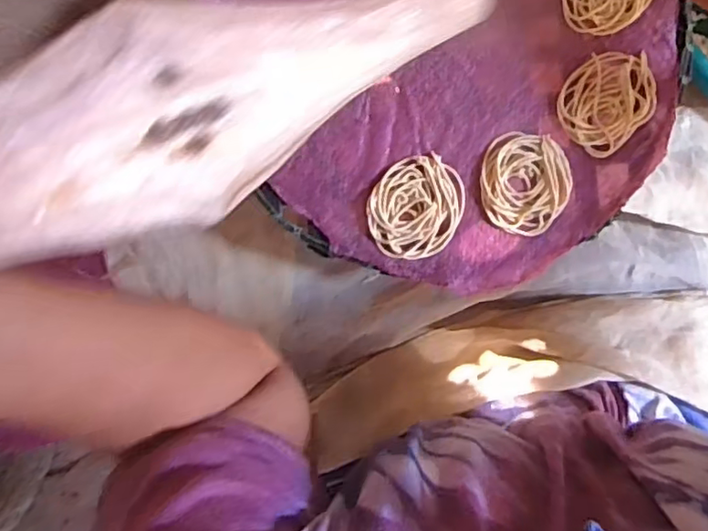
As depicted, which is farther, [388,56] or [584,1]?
[584,1]

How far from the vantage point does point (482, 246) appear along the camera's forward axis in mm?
451

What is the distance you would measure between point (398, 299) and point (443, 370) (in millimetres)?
77

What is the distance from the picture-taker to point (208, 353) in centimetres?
34.0

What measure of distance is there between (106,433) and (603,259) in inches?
15.94

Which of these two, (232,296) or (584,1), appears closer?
(584,1)

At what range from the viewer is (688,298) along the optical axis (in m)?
0.509

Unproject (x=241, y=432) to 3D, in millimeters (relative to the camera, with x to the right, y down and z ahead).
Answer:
(-57, 85, 334)

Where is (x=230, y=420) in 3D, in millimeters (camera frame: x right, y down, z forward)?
(-65, 82, 345)

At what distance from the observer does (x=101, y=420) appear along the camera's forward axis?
317 millimetres

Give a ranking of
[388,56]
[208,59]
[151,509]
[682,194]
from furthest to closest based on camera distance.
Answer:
[682,194] → [151,509] → [388,56] → [208,59]

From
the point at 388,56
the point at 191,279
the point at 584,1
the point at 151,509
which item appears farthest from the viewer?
the point at 191,279

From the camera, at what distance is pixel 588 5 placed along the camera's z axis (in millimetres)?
415

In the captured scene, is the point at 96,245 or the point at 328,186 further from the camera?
the point at 328,186

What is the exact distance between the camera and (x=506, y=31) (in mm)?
433

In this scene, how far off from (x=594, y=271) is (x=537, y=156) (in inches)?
5.74

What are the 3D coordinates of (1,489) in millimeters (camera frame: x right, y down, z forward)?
(-469, 296, 904)

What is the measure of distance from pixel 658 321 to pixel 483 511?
29.9 centimetres

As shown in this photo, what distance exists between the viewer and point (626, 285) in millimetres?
528

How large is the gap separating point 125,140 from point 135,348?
0.529ft

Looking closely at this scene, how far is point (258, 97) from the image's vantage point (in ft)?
0.654

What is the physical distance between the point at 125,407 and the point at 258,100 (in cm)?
19.2

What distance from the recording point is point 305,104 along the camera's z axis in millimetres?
213
